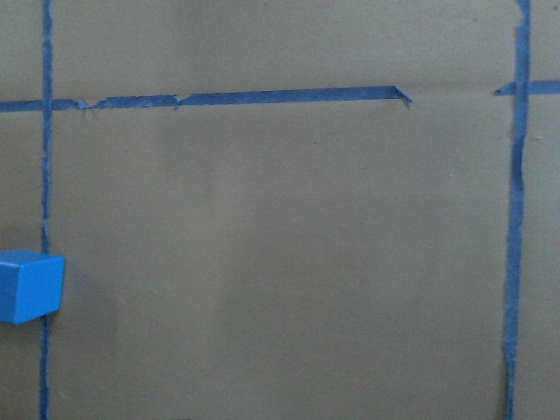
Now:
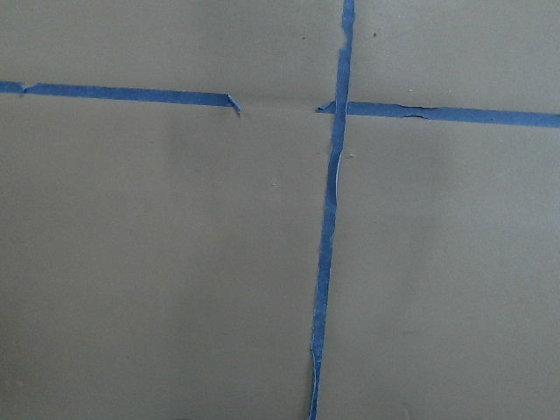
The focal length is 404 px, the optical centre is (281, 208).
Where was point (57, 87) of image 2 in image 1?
[213, 96]
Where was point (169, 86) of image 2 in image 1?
[330, 83]
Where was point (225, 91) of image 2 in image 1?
[392, 83]
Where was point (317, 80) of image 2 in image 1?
[493, 62]
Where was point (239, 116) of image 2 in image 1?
[409, 108]
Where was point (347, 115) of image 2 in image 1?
[530, 96]
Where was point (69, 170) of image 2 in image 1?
[231, 177]
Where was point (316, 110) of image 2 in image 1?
[494, 93]
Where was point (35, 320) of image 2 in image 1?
[205, 330]
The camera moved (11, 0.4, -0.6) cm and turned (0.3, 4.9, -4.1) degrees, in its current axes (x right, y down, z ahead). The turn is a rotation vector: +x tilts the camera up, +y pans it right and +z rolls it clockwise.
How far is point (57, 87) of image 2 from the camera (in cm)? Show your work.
In image 1: (213, 96)
Lens distortion: small
With the camera's turn undone = (213, 96) rotated by (-0.3, -4.9, 4.1) degrees = (185, 90)
Parallax in x = 185 − 57 = 128 px
Pixels from centre = 185 − 281 = -96 px
Depth = (focal length × move right − pixels from centre × move ahead) ÷ parallax = (404 × 11 − (-96) × (-0.6)) ÷ 128 = (4444 − 57.6) ÷ 128 = 4386.4 ÷ 128 = 34.3 cm
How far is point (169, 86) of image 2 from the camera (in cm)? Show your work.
In image 1: (330, 83)
Lens distortion: small
With the camera's turn undone = (330, 83) rotated by (-0.3, -4.9, 4.1) degrees = (304, 89)
Parallax in x = 304 − 169 = 135 px
Pixels from centre = 304 − 281 = 23 px
Depth = (focal length × move right − pixels from centre × move ahead) ÷ parallax = (404 × 11 − 23 × (-0.6)) ÷ 135 = (4444 − (-13.8)) ÷ 135 = 4457.8 ÷ 135 = 33.0 cm
